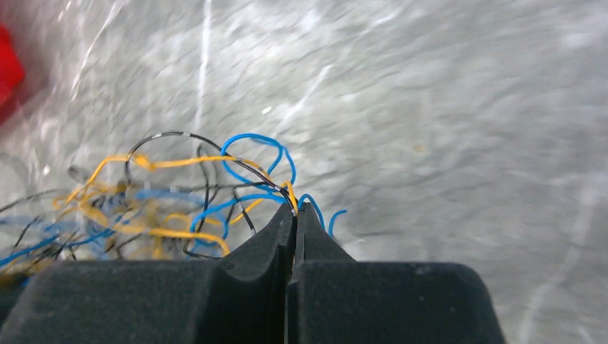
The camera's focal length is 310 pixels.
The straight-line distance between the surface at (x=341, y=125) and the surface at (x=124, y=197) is 174 mm.
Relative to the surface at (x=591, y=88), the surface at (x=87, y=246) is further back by 102 mm.
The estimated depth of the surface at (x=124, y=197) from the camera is 235 mm.
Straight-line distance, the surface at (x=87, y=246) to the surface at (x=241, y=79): 191 mm.
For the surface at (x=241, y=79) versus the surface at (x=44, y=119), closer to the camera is the surface at (x=241, y=79).
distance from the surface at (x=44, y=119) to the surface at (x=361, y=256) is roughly 269 mm
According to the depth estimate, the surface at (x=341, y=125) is 184 mm from the camera.
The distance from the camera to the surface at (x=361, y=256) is 191 mm.
